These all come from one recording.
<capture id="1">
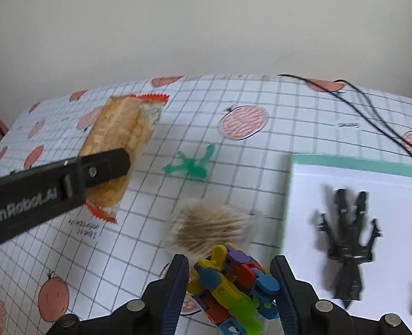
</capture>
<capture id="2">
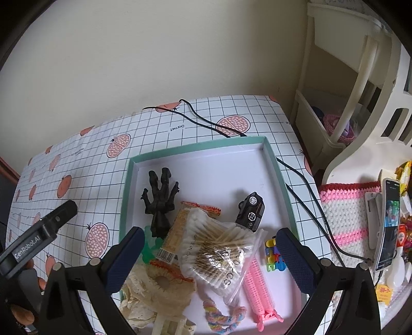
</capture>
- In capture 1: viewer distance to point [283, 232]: 0.207 meters.
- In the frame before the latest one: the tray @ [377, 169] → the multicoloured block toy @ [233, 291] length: 0.201 meters.
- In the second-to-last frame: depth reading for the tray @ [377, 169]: 0.199 meters.
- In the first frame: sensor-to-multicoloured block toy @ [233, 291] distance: 0.098 meters.
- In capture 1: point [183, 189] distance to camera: 0.276 meters.
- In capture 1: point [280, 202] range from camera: 0.230 meters.
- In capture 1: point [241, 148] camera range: 0.291 meters.
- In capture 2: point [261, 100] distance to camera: 0.329 meters.
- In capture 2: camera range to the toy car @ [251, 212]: 0.176 meters.
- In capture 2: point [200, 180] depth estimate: 0.234 meters.
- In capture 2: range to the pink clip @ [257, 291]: 0.142 meters.
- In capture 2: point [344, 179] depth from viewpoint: 0.192 meters.
